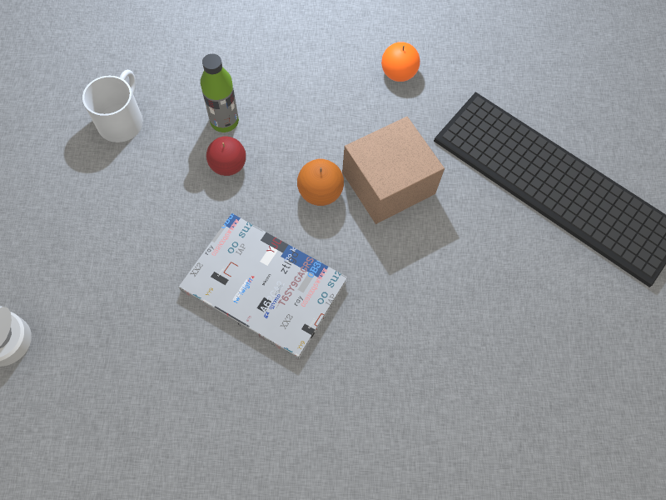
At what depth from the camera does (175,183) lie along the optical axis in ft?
3.68

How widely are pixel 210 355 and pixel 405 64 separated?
0.61m

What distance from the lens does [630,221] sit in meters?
1.10

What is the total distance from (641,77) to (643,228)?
33.2 cm

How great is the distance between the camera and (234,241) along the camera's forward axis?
106.1 centimetres

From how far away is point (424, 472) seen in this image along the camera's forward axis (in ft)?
3.11

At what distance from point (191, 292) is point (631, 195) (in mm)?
757

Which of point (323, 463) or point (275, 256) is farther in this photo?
point (275, 256)

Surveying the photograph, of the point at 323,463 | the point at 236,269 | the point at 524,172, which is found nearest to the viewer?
the point at 323,463

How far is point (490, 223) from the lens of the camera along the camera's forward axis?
3.639ft

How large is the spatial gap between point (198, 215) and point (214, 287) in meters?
0.14

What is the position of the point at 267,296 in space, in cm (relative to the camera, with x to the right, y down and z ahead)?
(-10.2, 7.2, 102.6)

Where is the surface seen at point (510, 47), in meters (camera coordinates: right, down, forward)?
(0.341, -0.387, 1.258)

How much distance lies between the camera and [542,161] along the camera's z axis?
1.14 m

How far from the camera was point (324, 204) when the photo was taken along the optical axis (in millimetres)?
1081

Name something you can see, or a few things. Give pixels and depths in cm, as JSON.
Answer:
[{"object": "book", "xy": [264, 285], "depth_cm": 103.3}, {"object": "bottle", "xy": [218, 94], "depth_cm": 106.4}, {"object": "keyboard", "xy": [559, 187], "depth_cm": 112.2}, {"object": "box", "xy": [391, 169], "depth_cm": 104.4}]

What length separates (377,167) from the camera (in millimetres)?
1044

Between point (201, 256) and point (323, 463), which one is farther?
point (201, 256)
